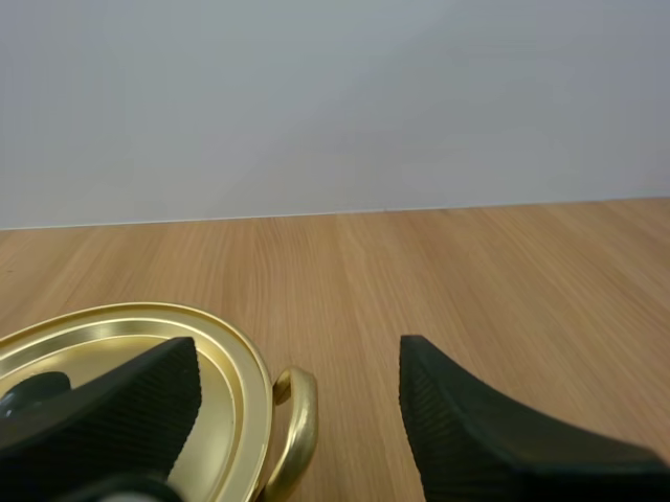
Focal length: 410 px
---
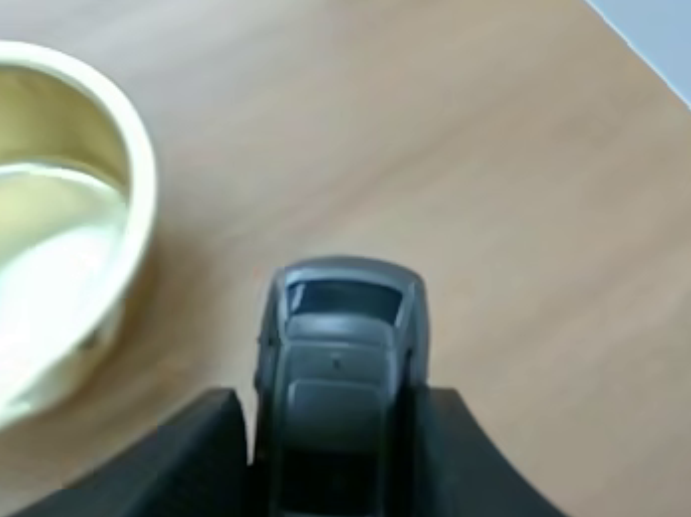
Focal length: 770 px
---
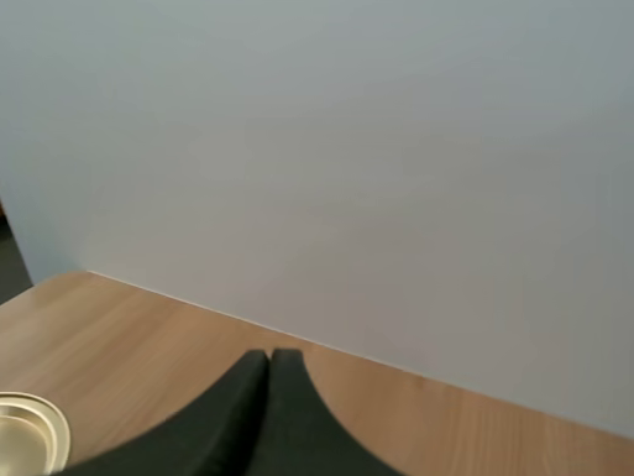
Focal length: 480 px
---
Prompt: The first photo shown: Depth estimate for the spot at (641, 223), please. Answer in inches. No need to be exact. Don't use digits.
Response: Nineteen inches

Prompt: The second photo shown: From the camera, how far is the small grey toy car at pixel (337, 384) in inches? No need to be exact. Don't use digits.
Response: Four inches

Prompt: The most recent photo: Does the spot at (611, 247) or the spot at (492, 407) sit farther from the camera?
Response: The spot at (492, 407)

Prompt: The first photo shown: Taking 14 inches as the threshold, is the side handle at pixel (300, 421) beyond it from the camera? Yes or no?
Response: No

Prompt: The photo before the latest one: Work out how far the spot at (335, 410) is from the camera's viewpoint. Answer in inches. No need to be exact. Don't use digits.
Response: Four inches

